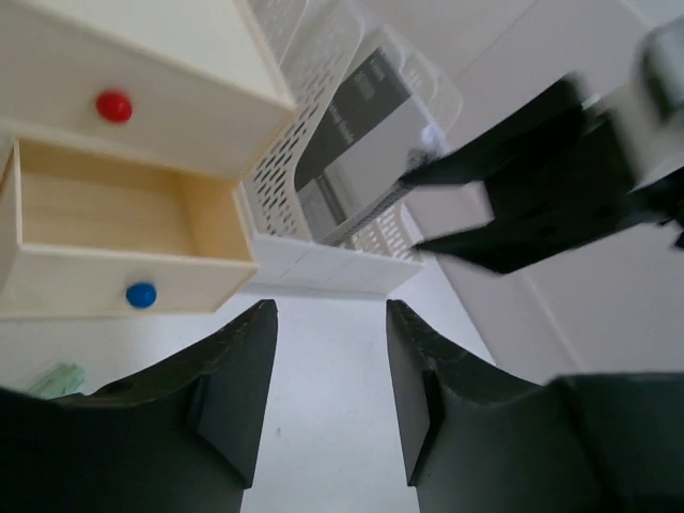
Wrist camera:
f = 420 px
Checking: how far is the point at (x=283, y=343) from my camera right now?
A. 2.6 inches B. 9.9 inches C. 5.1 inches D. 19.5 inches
D
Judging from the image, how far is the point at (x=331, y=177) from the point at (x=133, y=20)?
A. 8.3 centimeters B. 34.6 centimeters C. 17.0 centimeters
B
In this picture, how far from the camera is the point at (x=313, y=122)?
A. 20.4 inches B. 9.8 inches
A
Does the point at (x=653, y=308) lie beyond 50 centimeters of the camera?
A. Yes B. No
A
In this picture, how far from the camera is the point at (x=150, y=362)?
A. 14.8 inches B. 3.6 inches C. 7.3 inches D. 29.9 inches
A
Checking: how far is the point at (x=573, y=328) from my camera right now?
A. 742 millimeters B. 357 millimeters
A
